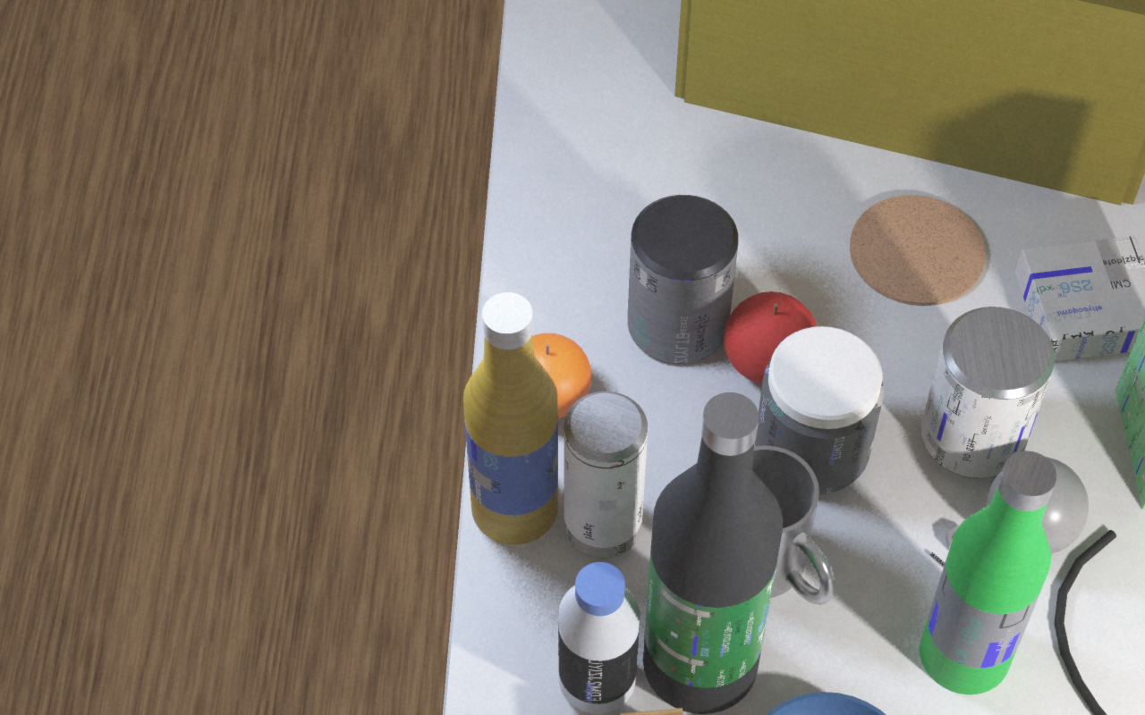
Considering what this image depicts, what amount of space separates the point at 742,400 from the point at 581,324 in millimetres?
407

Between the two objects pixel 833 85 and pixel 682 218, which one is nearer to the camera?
pixel 682 218

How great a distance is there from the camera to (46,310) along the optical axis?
246.7cm

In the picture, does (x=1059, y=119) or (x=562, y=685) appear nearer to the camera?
(x=562, y=685)

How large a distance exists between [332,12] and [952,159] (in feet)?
4.34

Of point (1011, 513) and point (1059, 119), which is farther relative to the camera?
point (1059, 119)

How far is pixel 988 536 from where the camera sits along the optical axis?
122.6cm

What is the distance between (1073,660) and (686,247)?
376mm

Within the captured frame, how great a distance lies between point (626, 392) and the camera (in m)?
1.49

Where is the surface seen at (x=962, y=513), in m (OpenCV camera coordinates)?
(0.268, 0.107, 1.434)

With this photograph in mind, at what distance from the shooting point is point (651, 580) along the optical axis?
125.8 cm

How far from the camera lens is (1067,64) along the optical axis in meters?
1.48

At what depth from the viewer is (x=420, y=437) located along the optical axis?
2.37m

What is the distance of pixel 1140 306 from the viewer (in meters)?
1.50

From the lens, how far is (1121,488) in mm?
1446

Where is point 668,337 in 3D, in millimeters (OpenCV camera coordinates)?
(68, -14, 1472)

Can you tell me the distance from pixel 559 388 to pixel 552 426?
113 mm
